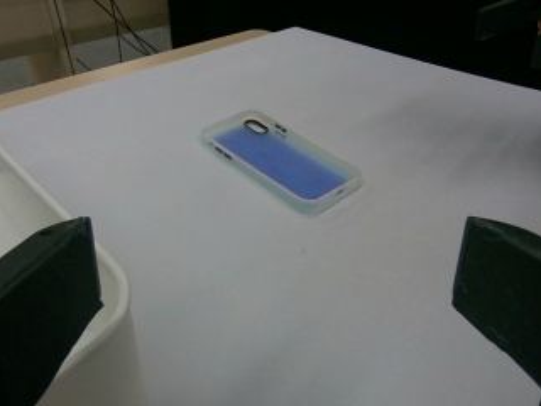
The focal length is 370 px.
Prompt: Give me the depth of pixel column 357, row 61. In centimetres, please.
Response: About 57.9 centimetres

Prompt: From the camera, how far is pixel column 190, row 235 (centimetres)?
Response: About 26.0 centimetres

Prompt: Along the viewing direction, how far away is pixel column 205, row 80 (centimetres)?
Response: About 48.4 centimetres

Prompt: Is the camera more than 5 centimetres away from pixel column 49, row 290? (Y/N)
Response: Y

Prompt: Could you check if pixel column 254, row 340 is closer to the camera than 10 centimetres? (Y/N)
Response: N

